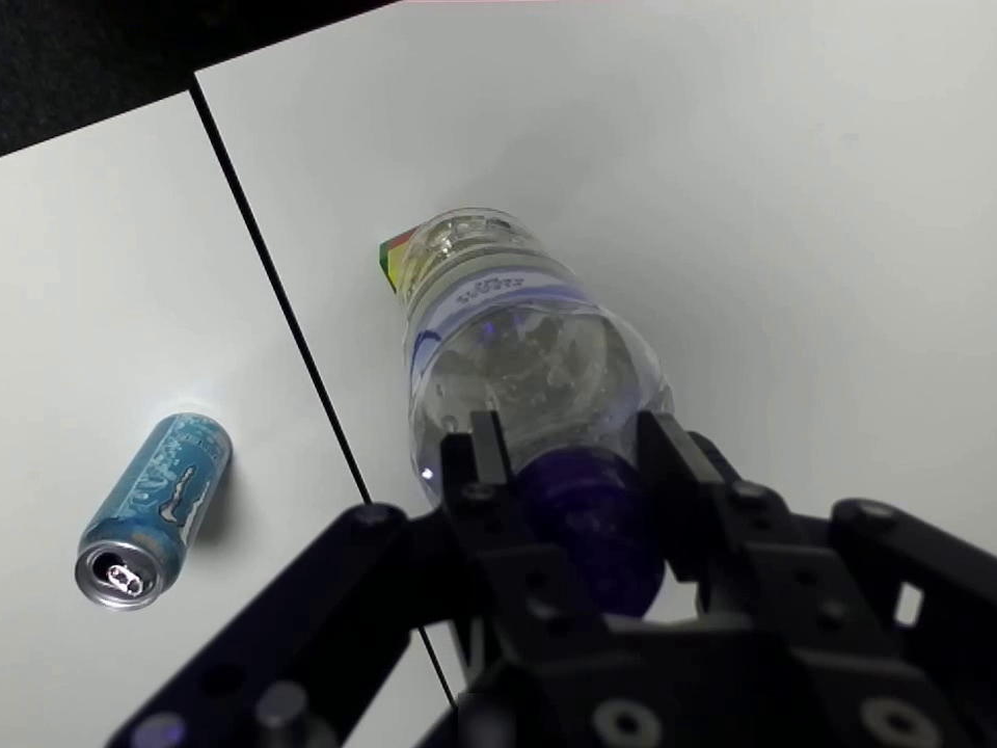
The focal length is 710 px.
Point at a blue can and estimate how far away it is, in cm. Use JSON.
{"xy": [161, 503], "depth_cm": 46.7}
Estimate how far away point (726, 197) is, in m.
0.530
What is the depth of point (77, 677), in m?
0.694
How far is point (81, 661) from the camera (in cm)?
68.5
